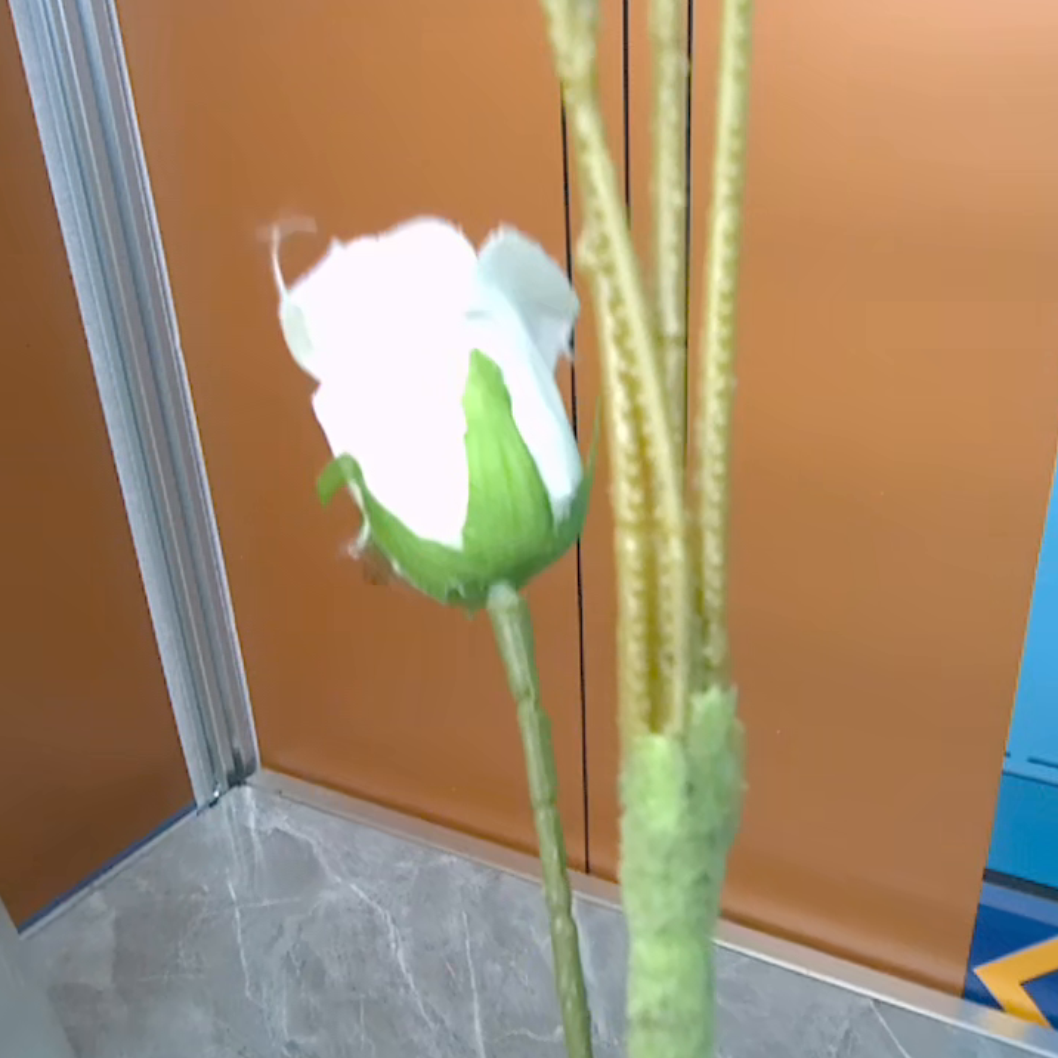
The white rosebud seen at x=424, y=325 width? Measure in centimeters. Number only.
3.6

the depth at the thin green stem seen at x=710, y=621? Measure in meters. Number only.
0.083

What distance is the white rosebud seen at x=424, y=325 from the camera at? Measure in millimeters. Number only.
153

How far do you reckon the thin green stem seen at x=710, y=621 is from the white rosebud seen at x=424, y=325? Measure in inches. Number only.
3.6

